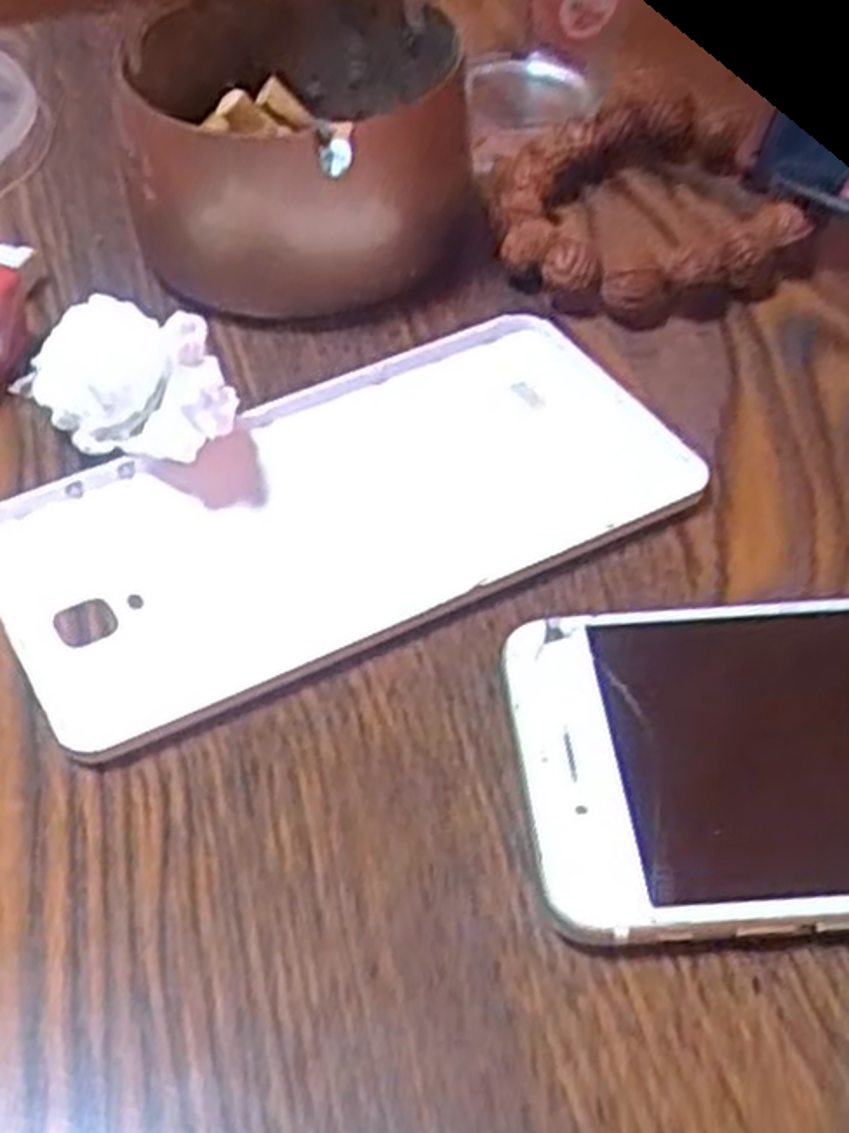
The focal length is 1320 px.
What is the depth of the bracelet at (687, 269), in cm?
33.9
